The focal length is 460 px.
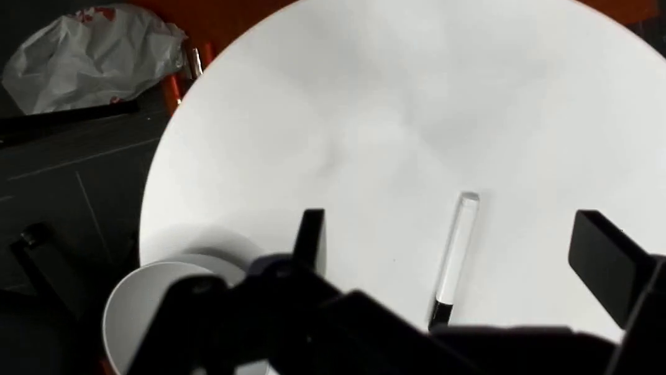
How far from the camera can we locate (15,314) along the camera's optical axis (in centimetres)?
103.1

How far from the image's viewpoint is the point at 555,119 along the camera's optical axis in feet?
1.264

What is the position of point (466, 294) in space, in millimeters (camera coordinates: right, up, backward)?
(132, -105, -443)

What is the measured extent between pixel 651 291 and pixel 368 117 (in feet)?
1.111

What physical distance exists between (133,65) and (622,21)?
3.731 feet

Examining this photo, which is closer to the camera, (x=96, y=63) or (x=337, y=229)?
(x=337, y=229)

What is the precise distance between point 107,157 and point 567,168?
1.323 m

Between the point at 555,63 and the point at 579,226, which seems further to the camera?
the point at 555,63

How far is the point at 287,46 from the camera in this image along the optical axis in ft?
1.382

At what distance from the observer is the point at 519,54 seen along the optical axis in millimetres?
380

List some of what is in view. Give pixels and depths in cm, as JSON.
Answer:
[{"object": "round white-topped desk", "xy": [395, 74], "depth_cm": 40.6}]

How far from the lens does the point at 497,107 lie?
39.4 centimetres

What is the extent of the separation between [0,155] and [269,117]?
4.645 feet

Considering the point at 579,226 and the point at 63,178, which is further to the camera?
the point at 63,178

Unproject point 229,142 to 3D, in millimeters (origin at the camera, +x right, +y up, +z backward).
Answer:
(-102, 44, -457)

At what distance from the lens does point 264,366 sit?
465 millimetres

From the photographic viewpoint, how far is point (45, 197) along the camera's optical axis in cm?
147.7

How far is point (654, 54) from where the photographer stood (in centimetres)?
35.7
